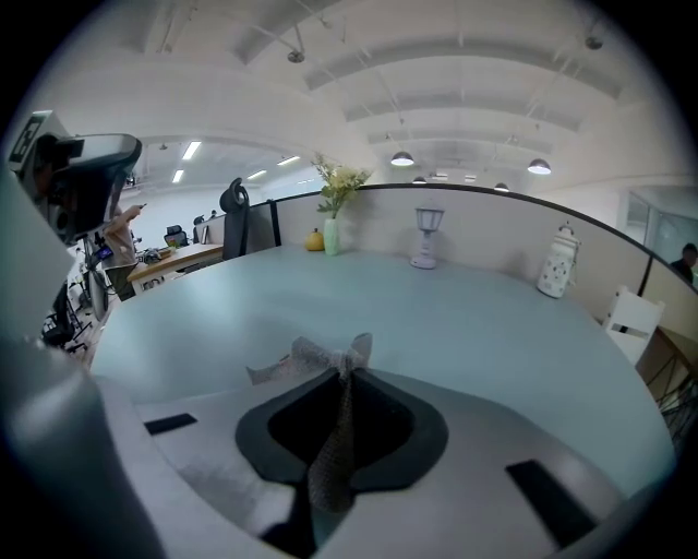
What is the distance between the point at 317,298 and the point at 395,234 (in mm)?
400

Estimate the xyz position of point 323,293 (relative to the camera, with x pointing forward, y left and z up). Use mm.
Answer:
(319, 49, -16)

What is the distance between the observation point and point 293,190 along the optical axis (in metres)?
5.030

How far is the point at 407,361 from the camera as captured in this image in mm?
166

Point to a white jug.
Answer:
[556, 263]

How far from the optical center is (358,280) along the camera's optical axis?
0.375 meters

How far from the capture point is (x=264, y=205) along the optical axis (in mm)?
823

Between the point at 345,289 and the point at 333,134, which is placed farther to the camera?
the point at 333,134

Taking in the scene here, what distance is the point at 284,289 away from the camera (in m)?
0.333

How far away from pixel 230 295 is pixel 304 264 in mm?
229

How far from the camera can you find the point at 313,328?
22.3 cm

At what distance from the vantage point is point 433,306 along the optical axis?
26.5cm

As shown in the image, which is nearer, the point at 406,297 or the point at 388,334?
the point at 388,334

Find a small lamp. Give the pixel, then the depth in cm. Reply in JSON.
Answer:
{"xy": [425, 237], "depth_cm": 42.1}

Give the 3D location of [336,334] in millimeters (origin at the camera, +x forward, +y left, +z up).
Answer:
(211, 16, -65)

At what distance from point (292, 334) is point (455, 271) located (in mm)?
442

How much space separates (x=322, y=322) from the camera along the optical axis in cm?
23.5

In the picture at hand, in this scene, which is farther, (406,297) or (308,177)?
(308,177)

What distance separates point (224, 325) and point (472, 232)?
66.1 cm

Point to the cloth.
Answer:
[337,467]
